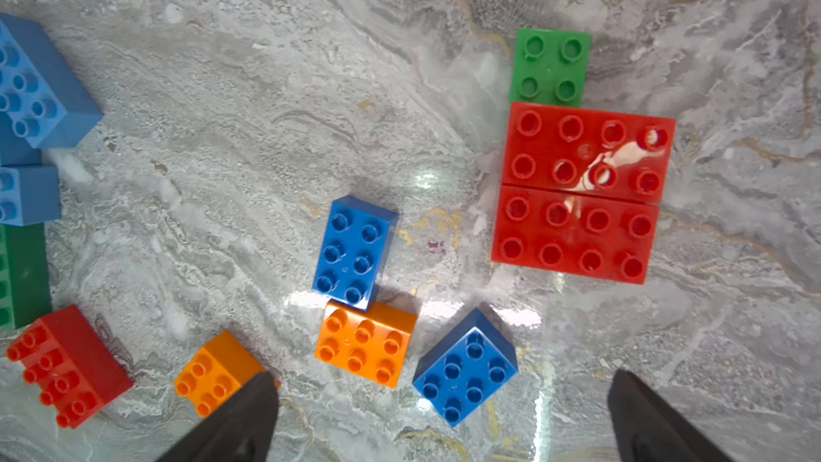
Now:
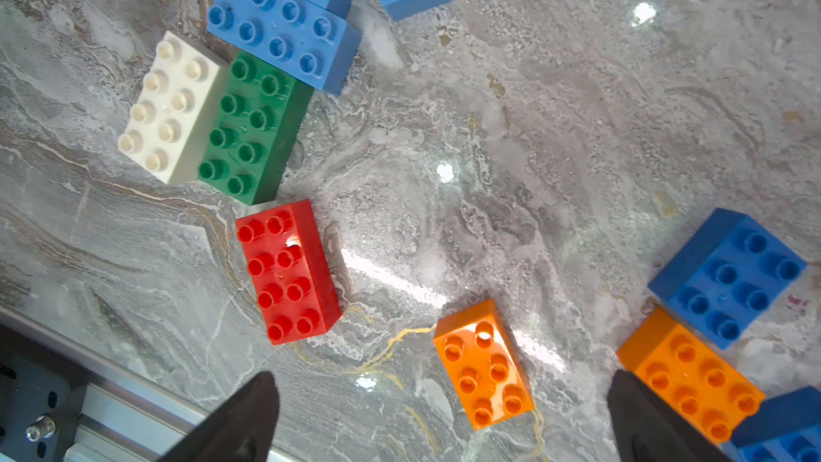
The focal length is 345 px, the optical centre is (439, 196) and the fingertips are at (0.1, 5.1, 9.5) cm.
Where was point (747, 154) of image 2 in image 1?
[348, 146]
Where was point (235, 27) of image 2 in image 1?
out of view
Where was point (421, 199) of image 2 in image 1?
[148, 273]
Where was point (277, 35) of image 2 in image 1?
out of view
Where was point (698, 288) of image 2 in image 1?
[321, 271]
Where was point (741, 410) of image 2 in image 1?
[393, 353]
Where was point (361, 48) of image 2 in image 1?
[61, 176]
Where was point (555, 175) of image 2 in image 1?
[228, 216]
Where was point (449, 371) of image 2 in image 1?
[193, 402]
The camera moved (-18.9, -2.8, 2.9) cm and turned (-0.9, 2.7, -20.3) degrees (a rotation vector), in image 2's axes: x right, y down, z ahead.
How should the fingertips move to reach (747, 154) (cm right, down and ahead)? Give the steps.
Same point in image 1: (348, 146)
Lens distortion: small
Corrected for the turn = (348, 146) rotated by (0.9, -2.7, 20.3) degrees = (355, 108)
Parallax in x = 355 - 747 = -392 px
Pixels from centre = 355 - 439 = -84 px
Depth = (focal length * move right - pixels from centre * move ahead) / parallax = (345 * (-18.9) - (-84) * 2.9) / (-392) = (-6520.5 - (-243.6)) / (-392) = -6276.9 / (-392) = 16.0 cm
Right of the camera = (x - centre x) * depth / focal length = (747 - 439) * 16.0 / 345 = 14.3 cm
Down from the camera = (y - centre y) * depth / focal length = (154 - 196) * 16.0 / 345 = -1.9 cm
Offset = (right, down, depth) - fingertips = (14.3, -1.9, 16.0) - (0.1, 5.1, 9.5) = (14.2, -7.0, 6.5) cm
Would the fingertips close on that exact spot? no
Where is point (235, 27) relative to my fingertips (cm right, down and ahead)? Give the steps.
Same point in image 1: out of view, so can't triangulate
Estimated depth ≈ 16.1 cm
Right of the camera ≈ -9.6 cm
Down from the camera ≈ -7.3 cm
Offset = (right, down, depth) - fingertips = (-9.6, -7.3, 16.1) - (0.1, 5.1, 9.5) = (-9.7, -12.4, 6.6) cm
Would the fingertips close on that exact spot? no
